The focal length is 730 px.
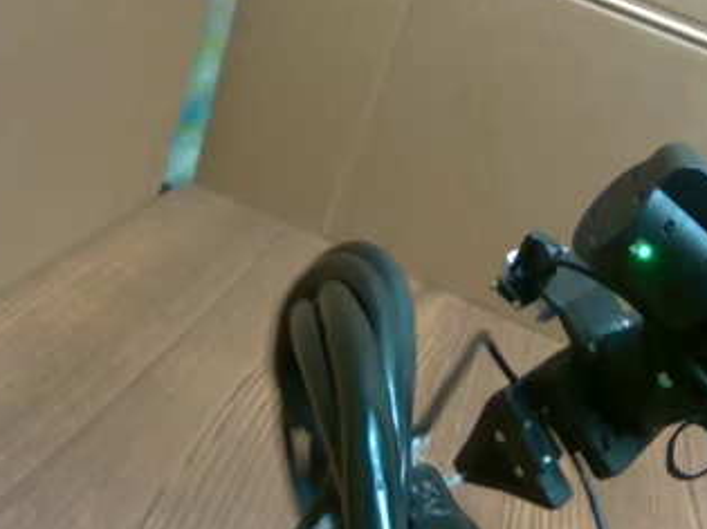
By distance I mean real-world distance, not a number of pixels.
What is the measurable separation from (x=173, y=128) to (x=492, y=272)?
0.46 m

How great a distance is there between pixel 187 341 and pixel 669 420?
0.53m

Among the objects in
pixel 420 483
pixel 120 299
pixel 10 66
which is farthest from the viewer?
pixel 120 299

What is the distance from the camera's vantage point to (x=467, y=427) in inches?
31.01

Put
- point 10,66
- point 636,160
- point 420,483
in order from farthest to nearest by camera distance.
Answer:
point 636,160 → point 10,66 → point 420,483

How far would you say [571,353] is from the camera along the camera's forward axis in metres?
0.40

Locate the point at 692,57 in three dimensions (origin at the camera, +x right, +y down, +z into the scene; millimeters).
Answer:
(388, -237, 802)

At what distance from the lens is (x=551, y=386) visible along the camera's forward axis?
389 millimetres

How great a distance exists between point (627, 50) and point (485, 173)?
0.23 m

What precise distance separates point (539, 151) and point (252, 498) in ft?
1.76

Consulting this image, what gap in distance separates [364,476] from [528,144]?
33.97 inches

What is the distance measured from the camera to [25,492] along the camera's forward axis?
0.57 m

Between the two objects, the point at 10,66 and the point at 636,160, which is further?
the point at 636,160

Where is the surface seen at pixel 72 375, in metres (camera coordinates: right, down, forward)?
(-0.255, 0.101, 0.686)

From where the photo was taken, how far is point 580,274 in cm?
41.3

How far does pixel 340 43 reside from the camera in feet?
3.03

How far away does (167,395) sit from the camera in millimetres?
699

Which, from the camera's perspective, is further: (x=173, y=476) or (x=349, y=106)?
(x=349, y=106)

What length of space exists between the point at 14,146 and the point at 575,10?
0.61 metres

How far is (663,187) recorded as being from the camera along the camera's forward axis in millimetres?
310

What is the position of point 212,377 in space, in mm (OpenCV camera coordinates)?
(-139, 112, 737)

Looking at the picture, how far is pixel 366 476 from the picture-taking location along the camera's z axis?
0.08m

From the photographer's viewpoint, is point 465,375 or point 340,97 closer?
point 465,375
